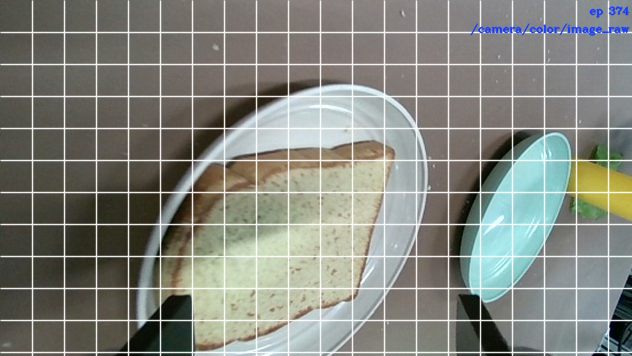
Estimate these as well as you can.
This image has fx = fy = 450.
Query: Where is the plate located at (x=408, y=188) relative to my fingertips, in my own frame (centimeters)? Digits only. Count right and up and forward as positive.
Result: [5.0, 0.9, 16.5]
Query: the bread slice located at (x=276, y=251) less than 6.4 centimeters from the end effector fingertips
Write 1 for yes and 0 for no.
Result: 0
